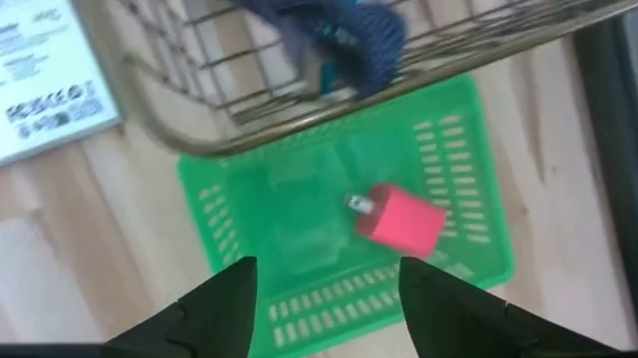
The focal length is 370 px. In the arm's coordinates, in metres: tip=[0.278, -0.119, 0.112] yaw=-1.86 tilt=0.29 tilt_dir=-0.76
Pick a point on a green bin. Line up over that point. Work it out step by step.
Green bin: pixel (272, 216)
Going straight down, the gripper lands at: (286, 219)
Offset right in the picture ≈ -0.009 m
Offset up in the picture ≈ 0.002 m
Picture right, in the arm's axes = (cos(yaw), sin(yaw)) = (cos(-1.86), sin(-1.86)) = (-0.285, -0.958)
Picture up, in the arm's axes = (-sin(yaw), cos(yaw)) = (0.958, -0.285)
Move = offset right × picture right + offset up × picture up = -0.009 × (-0.285, -0.958) + 0.002 × (0.958, -0.285) = (0.004, 0.008) m
Target = tip + move = (0.278, -0.119) + (0.004, 0.008) = (0.282, -0.111) m
Distance to move = √(0.004² + 0.008²) = 0.009 m
Already lined up (within 0.02 m)? 0.009 < 0.02, so yes
